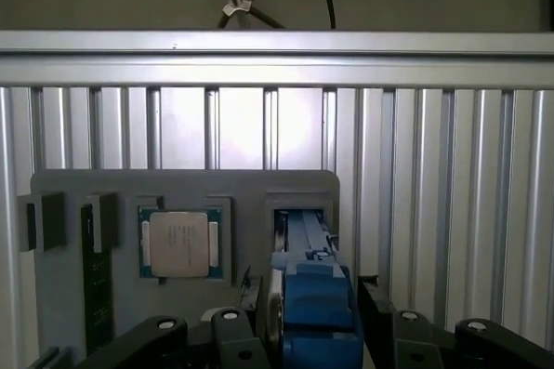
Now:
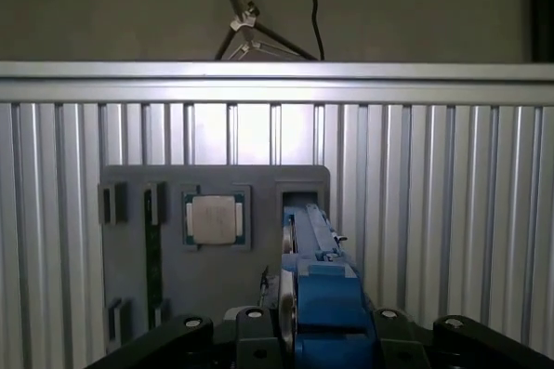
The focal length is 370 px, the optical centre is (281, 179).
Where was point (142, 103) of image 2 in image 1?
[91, 87]
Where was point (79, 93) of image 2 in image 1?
[6, 73]
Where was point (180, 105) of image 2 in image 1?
[142, 90]
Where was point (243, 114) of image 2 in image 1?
[226, 102]
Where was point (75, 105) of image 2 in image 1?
[1, 90]
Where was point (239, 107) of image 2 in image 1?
[221, 92]
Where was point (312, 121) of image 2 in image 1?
[320, 111]
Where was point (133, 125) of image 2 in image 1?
[79, 116]
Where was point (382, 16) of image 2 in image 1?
[389, 4]
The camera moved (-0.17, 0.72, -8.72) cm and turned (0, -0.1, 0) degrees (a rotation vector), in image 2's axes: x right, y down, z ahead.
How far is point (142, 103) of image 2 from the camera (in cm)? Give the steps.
Match in image 1: (91, 87)
Lens distortion: small
With the camera's turn undone = (91, 87) rotated by (0, 0.1, 0) degrees = (92, 87)
Shift in x = 92 − 142 = -50 px
Pixels from centre = 92 − 281 = -189 px
Depth = (focal length × move right − pixels from centre × move ahead) / shift = (370 × (-0.17) − (-189) × (-8.72)) / (-50) = (-62.9 − 1648.08) / (-50) = -1710.98 / (-50) = 34.2 cm
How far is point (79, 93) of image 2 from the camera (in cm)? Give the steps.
Match in image 1: (6, 73)
Lens distortion: small
With the camera's turn undone = (6, 73) rotated by (0, 0.1, 0) degrees = (7, 73)
Shift in x = 7 − 79 = -72 px
Pixels from centre = 7 − 281 = -274 px
Depth = (focal length × move right − pixels from centre × move ahead) / shift = (370 × (-0.17) − (-274) × (-8.72)) / (-72) = (-62.9 − 2389.28) / (-72) = -2452.18 / (-72) = 34.1 cm
